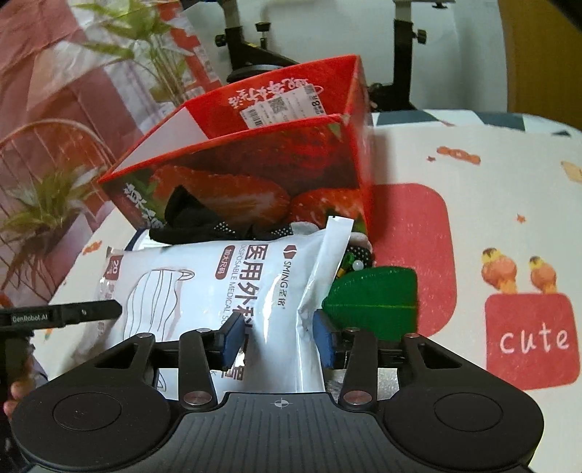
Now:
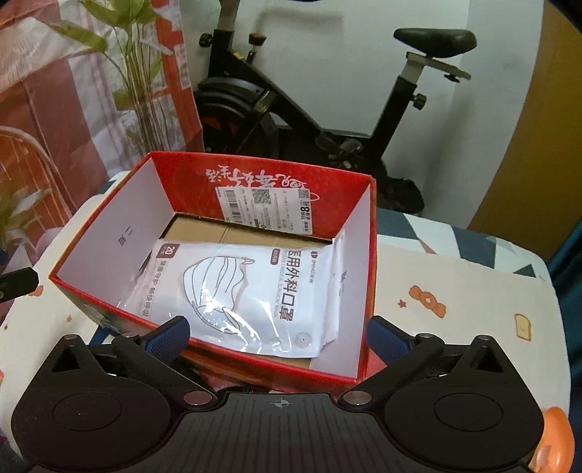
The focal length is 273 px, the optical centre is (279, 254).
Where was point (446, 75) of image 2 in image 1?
[434, 6]
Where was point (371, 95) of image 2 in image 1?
[385, 51]
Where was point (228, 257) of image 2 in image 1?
hidden
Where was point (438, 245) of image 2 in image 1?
[460, 121]
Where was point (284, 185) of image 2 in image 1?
[291, 87]
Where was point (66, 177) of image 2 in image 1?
[119, 157]
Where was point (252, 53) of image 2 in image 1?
[263, 39]
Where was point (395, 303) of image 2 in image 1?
[424, 159]
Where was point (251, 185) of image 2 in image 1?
[266, 97]
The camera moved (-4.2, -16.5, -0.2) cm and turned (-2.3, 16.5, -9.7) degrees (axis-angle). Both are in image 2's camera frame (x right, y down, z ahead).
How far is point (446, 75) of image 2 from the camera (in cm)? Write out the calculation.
Match in image 1: (434, 6)
Lens distortion: too large to triangulate
Depth ≈ 54.0 cm
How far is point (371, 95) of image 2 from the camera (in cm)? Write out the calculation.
Match in image 1: (385, 51)
Lens distortion: too large to triangulate
Depth ≈ 87.3 cm
